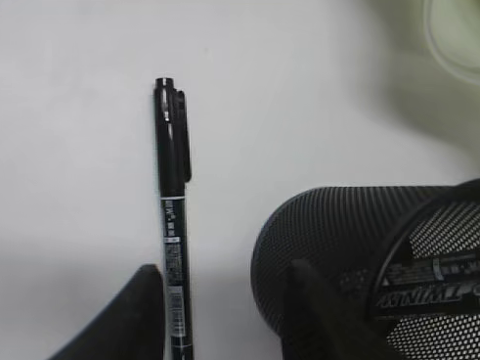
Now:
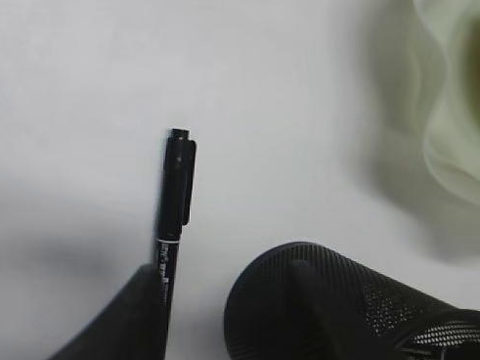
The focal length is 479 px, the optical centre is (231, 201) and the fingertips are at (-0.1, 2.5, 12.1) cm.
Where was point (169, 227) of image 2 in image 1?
[170, 183]
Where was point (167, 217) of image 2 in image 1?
[167, 172]
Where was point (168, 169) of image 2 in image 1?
[159, 120]
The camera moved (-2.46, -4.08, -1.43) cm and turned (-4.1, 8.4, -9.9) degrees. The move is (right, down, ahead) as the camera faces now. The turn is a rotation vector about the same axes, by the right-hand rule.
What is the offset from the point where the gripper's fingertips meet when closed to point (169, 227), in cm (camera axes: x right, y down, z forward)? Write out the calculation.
Same point in image 1: (170, 183)
Lens distortion: small
Without the rotation = (170, 183) rotated by (4.1, -8.4, 9.9) degrees = (104, 131)
Disparity in y = 131 − 227 = -96 px
Pixels from centre = 131 − 201 = -70 px
Depth = (focal length × move down − pixels from centre × move ahead) ÷ disparity = (479 × (-4.08) − (-70) × (-1.43)) ÷ (-96) = (-1954.32 − 100.1) ÷ (-96) = -2054.42 ÷ (-96) = 21.4 cm
Right of the camera = (x − centre x) × depth ÷ focal length = (169 − 231) × 21.4 ÷ 479 = -2.8 cm
Down from the camera = (y − centre y) × depth ÷ focal length = (227 − 201) × 21.4 ÷ 479 = 1.2 cm
Offset = (right, down, depth) − fingertips = (-2.8, 1.2, 21.4) − (-0.1, 2.5, 12.1) = (-2.7, -1.3, 9.3) cm
Would closing now pinch that exact spot? no
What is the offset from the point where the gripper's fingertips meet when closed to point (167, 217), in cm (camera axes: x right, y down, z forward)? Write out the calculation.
Same point in image 1: (167, 172)
Lens distortion: small
Without the rotation = (167, 172) rotated by (4.1, -8.4, 9.9) degrees = (102, 119)
Disparity in y = 119 − 217 = -98 px
Pixels from centre = 119 − 201 = -82 px
Depth = (focal length × move down − pixels from centre × move ahead) ÷ disparity = (479 × (-4.08) − (-82) × (-1.43)) ÷ (-98) = (-1954.32 − 117.26) ÷ (-98) = -2071.58 ÷ (-98) = 21.1 cm
Right of the camera = (x − centre x) × depth ÷ focal length = (167 − 231) × 21.1 ÷ 479 = -2.8 cm
Down from the camera = (y − centre y) × depth ÷ focal length = (217 − 201) × 21.1 ÷ 479 = 0.7 cm
Offset = (right, down, depth) − fingertips = (-2.8, 0.7, 21.1) − (-0.1, 2.5, 12.1) = (-2.7, -1.8, 9.0) cm
Would closing now pinch that exact spot? no
